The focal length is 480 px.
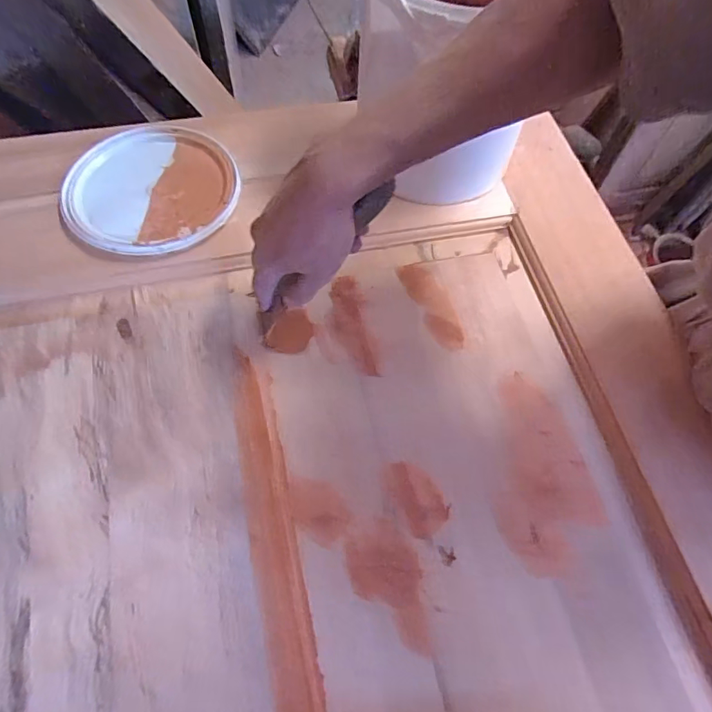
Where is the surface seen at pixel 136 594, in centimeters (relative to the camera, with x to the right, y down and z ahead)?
(-16.0, 17.3, 34.8)

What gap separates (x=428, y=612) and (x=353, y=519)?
0.08 meters

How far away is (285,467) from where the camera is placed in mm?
387

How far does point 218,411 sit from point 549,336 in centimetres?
31.0

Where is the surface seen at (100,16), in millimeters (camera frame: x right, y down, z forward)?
(-346, -459, 667)

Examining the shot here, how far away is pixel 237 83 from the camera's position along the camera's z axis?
2475mm

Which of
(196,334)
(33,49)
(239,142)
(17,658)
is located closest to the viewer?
(17,658)

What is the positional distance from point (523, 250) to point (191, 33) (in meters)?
0.87

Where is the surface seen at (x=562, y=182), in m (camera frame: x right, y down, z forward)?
(0.232, -0.194, 0.546)

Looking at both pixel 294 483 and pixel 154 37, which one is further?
pixel 154 37

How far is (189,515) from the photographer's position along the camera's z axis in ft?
1.22

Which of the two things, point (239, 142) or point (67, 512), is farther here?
point (239, 142)

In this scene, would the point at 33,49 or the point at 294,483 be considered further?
the point at 33,49

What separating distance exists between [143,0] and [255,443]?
2.463 feet

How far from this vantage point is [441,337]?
45.1cm

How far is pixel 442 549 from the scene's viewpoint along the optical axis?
1.196 ft

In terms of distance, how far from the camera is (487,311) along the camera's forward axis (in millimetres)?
468

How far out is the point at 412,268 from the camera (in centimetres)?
49.2

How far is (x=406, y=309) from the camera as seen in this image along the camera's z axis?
18.19 inches

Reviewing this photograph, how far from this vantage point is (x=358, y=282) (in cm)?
47.6

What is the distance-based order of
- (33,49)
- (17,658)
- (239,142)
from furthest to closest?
(33,49) → (239,142) → (17,658)

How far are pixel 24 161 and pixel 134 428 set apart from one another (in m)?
0.34

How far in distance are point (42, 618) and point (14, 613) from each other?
0.80 inches
